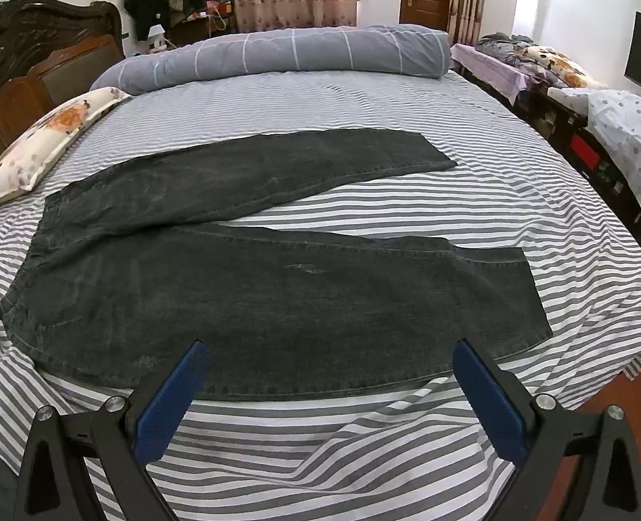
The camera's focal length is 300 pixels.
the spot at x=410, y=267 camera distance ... 14.2 in
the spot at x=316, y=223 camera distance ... 16.1 in
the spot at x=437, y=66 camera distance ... 37.8 in
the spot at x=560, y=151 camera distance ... 53.4 in
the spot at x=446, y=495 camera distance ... 5.8 in
